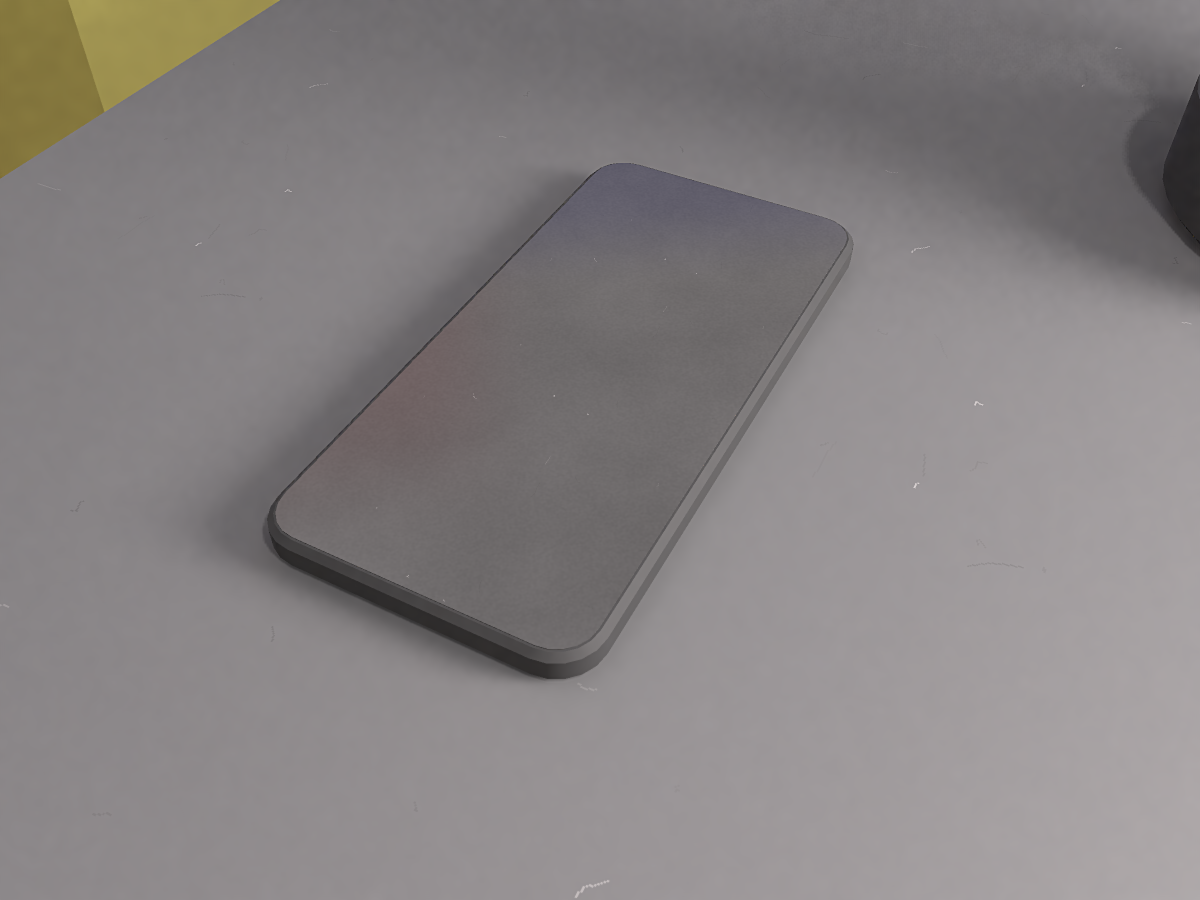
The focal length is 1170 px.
**Question:** How far away from the viewer does the spot at pixel (607,489) sit?
**Answer:** About 242 millimeters from the camera.

**Question:** Need to know the nearer one: the phone at (567,419) or the spot at pixel (444,122).
**Answer:** The closer one is the phone at (567,419).

**Question:** Which lies at the greater depth: the spot at pixel (541,462) or the spot at pixel (610,157)?
**Answer:** It's the spot at pixel (610,157).

**Question:** Would you say the spot at pixel (810,261) is behind the spot at pixel (918,6), depth-wise, from the camera's view?
**Answer:** Nope

